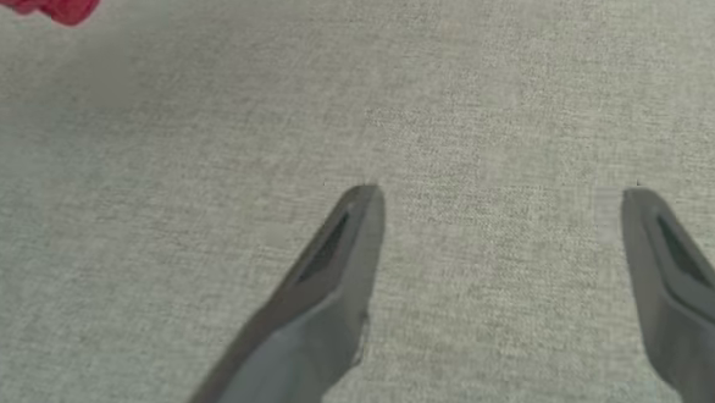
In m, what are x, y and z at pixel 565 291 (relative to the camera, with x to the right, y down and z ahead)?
(0.055, 0.024, 0.156)

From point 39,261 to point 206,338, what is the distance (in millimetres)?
62

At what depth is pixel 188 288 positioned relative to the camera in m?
0.180

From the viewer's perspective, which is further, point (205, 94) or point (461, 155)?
point (205, 94)

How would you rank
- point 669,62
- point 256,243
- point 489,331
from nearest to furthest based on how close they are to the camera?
1. point 489,331
2. point 256,243
3. point 669,62

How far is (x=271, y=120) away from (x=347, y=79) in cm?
3.2

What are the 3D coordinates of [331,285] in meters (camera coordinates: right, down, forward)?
(-0.003, 0.011, 0.085)

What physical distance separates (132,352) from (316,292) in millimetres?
105

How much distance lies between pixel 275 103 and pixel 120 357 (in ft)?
0.318

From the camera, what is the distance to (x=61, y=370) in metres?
0.173

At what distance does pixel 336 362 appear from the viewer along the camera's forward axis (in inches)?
3.38

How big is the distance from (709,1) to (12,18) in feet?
1.026

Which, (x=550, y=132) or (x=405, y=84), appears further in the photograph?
(x=405, y=84)

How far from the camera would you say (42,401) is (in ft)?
0.554

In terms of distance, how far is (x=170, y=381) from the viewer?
0.540ft

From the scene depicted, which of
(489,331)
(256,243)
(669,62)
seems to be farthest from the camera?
(669,62)

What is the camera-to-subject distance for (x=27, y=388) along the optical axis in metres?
0.171

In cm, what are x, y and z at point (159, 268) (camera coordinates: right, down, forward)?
(-5.5, 1.8, 18.6)

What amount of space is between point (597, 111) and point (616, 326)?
8.2 cm

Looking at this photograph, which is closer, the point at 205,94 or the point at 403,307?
the point at 403,307

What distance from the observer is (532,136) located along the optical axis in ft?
0.633

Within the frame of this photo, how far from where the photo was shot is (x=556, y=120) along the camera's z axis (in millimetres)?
196

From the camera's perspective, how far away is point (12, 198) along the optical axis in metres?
0.216
